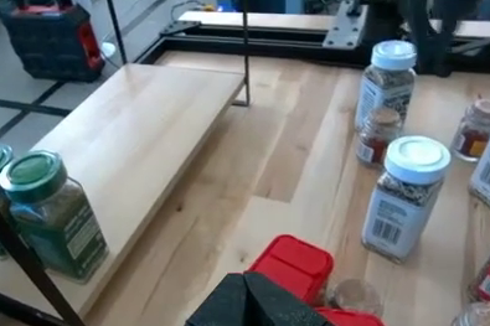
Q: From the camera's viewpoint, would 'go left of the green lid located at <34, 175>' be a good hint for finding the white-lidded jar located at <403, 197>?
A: no
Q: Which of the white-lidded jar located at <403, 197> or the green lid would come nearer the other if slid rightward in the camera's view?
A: the green lid
